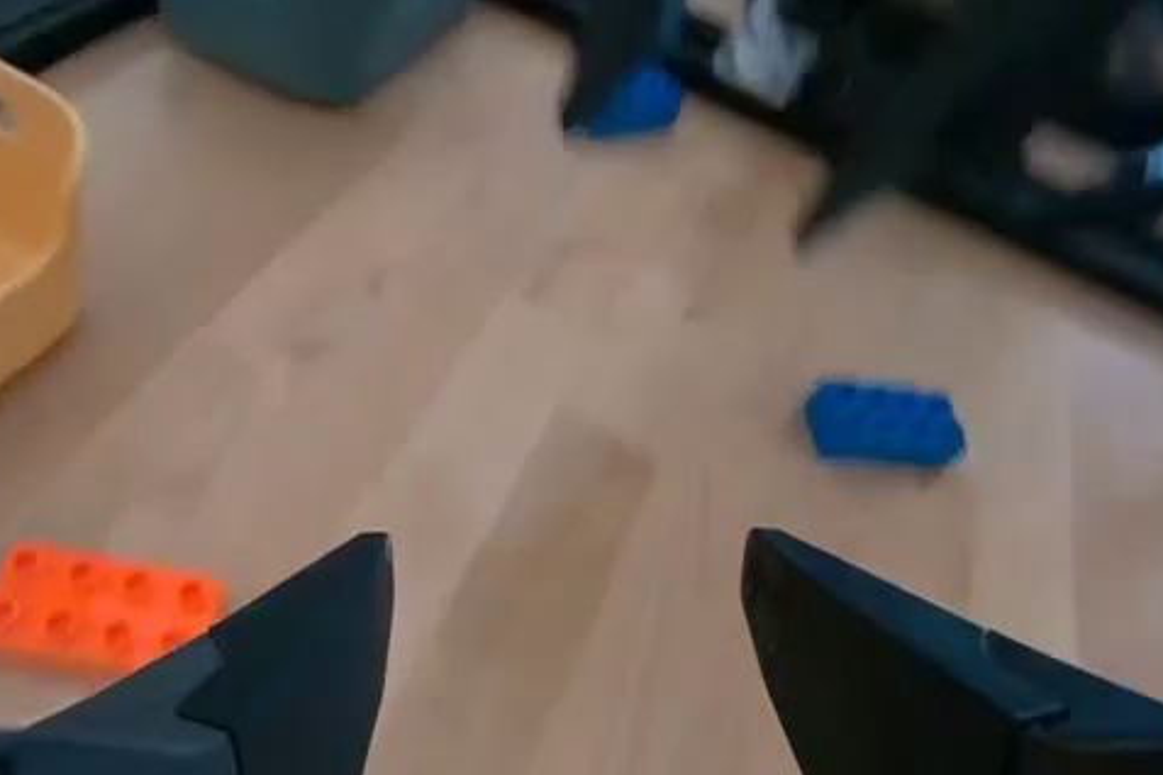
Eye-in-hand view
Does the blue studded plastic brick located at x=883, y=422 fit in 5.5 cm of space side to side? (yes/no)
Yes.
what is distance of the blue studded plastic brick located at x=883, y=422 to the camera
0.344 m.
